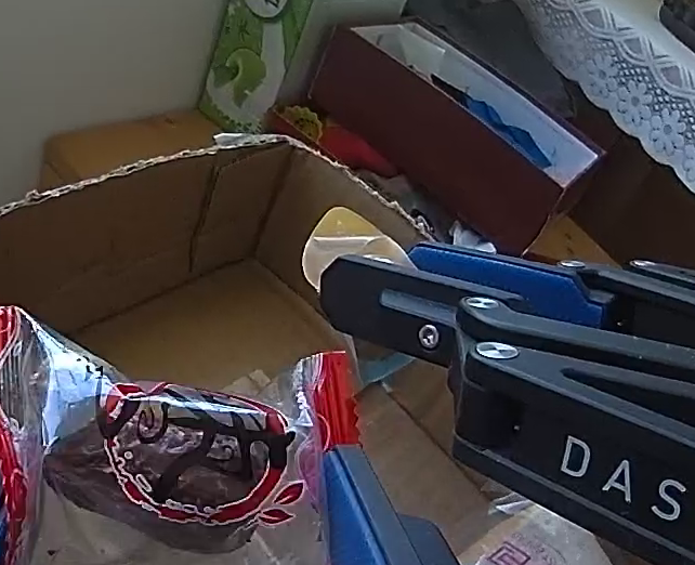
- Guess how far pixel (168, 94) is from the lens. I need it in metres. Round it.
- 0.78 metres.
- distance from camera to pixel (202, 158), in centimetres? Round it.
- That's 22 centimetres.
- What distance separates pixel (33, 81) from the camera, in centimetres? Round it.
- Pixel (33, 81) sits about 61 centimetres away.
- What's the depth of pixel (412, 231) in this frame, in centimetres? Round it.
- Close to 23 centimetres.
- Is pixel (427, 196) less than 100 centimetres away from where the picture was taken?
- yes
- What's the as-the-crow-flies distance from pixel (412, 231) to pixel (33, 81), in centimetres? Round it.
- About 55 centimetres, straight-line.
